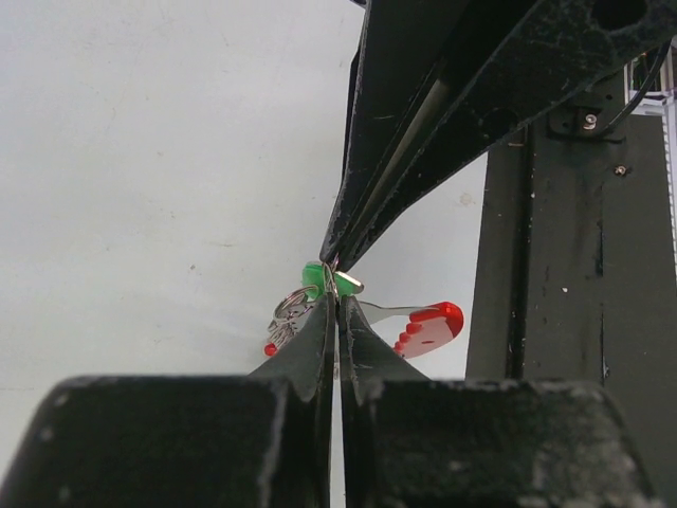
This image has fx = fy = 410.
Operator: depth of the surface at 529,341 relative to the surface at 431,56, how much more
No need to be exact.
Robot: 23cm
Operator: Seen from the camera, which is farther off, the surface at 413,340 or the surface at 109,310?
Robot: the surface at 109,310
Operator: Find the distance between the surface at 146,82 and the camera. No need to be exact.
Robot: 46cm
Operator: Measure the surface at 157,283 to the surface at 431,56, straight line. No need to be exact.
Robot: 34cm
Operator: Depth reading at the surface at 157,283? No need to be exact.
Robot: 37cm
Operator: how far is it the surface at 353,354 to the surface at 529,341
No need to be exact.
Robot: 28cm
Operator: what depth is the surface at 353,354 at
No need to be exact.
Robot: 9cm
